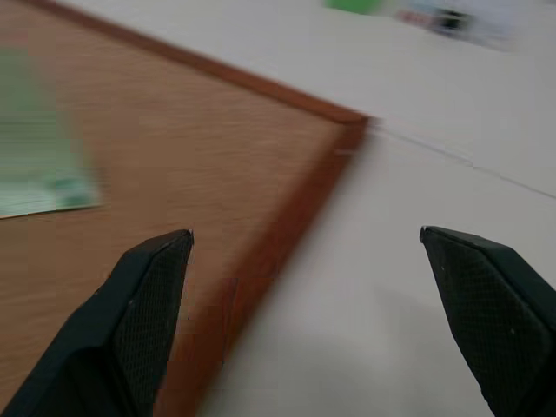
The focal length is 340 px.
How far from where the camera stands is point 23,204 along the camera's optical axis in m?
0.154

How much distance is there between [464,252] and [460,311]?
0.015 m

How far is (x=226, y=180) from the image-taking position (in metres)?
0.175

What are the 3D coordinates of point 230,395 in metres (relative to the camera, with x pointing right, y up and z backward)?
(-0.013, -0.057, -0.103)

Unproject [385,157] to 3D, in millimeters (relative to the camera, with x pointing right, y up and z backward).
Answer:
(68, 30, -204)

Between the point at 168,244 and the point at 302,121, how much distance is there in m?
0.148

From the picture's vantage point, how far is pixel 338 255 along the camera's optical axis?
5.96 inches

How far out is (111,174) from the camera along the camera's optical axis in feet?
0.560

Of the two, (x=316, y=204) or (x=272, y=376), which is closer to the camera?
(x=272, y=376)

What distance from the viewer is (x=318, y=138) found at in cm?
20.2

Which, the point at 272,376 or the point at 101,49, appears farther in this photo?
the point at 101,49

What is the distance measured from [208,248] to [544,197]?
188mm

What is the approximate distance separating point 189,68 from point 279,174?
4.84 inches

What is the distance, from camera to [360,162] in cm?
19.9

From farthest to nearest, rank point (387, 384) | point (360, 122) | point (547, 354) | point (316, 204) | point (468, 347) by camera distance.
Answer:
1. point (360, 122)
2. point (316, 204)
3. point (387, 384)
4. point (468, 347)
5. point (547, 354)

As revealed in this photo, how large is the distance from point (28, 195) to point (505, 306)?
0.611ft

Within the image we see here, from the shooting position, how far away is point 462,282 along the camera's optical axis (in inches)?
3.25

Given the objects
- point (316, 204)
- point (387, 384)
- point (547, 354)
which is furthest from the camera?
point (316, 204)

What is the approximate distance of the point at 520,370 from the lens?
63 mm

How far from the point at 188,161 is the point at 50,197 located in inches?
2.61

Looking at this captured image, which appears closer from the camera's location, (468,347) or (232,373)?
(468,347)

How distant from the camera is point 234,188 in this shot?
0.171 meters

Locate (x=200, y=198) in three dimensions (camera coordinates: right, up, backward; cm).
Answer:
(-3.5, 0.5, -16.5)
